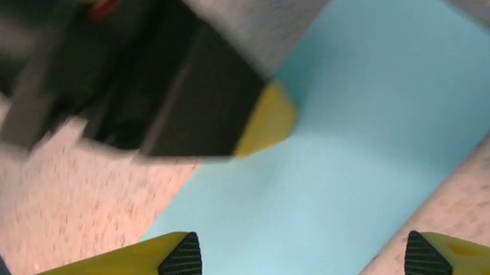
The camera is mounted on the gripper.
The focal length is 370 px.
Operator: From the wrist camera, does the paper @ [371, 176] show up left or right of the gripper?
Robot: right
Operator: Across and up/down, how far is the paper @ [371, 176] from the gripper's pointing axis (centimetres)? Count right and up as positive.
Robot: 3.4, -3.4
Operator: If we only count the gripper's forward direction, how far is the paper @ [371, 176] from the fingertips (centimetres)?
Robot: 7.9
